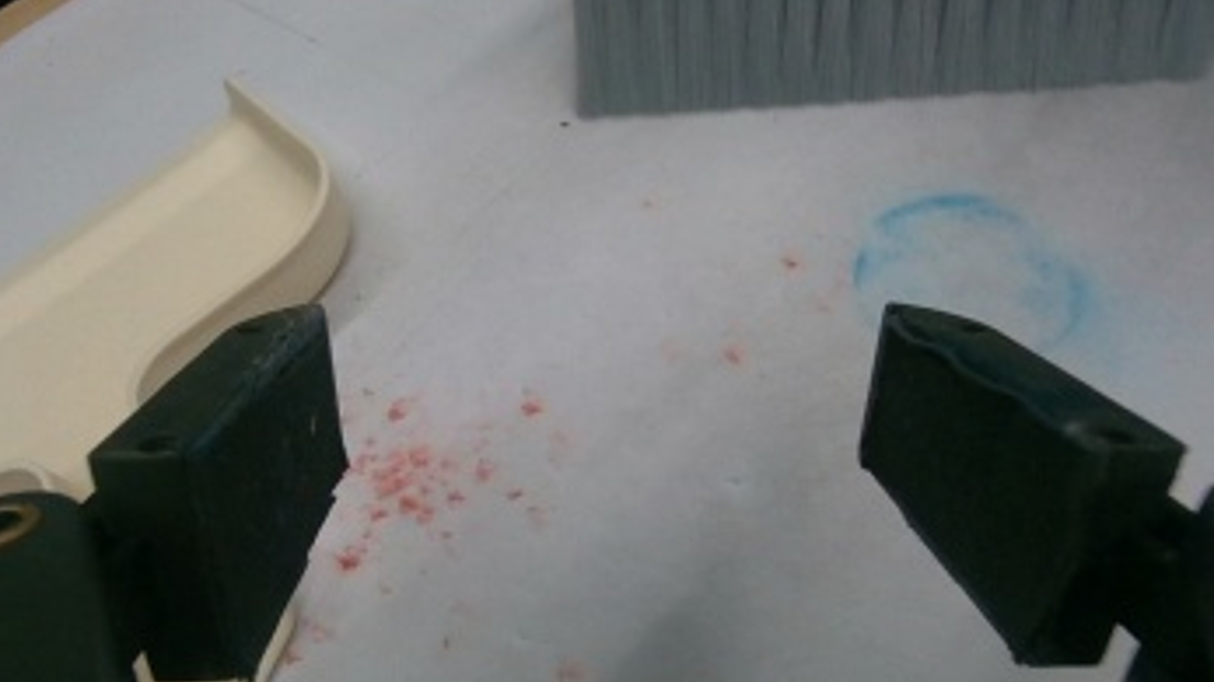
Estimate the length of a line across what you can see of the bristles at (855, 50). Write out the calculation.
Real span ≈ 15.8 cm
Opposite edges: (575, 50), (1212, 50)
Span in the image = 1212 - 575 = 637 px
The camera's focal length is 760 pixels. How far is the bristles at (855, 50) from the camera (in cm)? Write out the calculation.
Distance from the camera = focal length · real span / span in the image = 760 · 15.8 / 637 = 18.9 cm
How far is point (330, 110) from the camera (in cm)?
25.2
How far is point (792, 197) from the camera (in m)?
0.19
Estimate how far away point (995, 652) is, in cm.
12.5
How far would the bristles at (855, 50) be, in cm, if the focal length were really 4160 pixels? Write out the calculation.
Distance from the camera = focal length · real span / span in the image = 4160 · 15.8 / 637 = 103.2 cm
